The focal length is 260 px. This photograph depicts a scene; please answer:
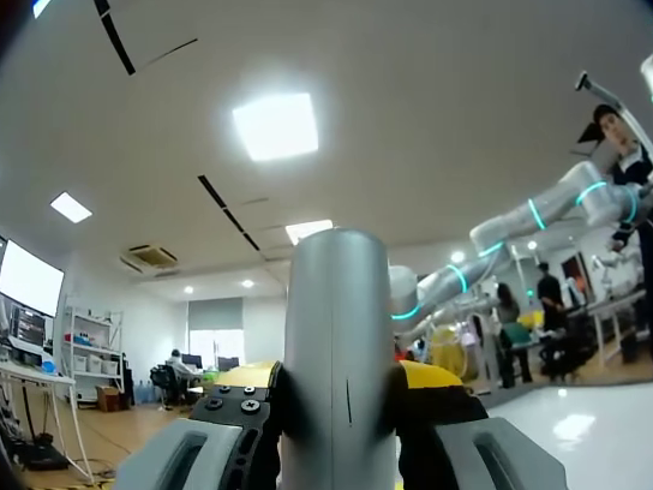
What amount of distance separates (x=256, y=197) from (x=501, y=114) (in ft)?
8.75

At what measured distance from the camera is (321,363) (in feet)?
0.28

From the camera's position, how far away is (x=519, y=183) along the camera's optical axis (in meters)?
2.69

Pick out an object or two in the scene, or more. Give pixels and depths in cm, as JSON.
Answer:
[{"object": "probe", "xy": [337, 353], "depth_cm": 8.4}]

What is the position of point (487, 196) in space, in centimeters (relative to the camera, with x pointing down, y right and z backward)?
(-70.1, 222.5, -297.7)

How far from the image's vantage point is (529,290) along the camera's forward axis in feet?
11.64

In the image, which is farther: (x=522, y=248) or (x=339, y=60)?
(x=522, y=248)

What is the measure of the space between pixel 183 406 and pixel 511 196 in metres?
6.66

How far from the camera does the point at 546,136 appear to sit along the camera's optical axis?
1869 millimetres

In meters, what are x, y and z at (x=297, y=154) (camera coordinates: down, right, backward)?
(-0.825, -0.274, -2.205)

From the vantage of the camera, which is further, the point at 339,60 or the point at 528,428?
the point at 339,60

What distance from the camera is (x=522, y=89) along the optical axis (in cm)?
143.3

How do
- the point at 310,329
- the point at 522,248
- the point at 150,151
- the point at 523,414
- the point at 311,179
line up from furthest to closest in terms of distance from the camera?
the point at 522,248, the point at 311,179, the point at 150,151, the point at 523,414, the point at 310,329

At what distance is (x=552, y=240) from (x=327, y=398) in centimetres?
590.2

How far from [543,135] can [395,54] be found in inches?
79.02

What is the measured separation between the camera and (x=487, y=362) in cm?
174.1

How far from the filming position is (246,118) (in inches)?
64.79

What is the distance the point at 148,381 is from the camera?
3529 millimetres
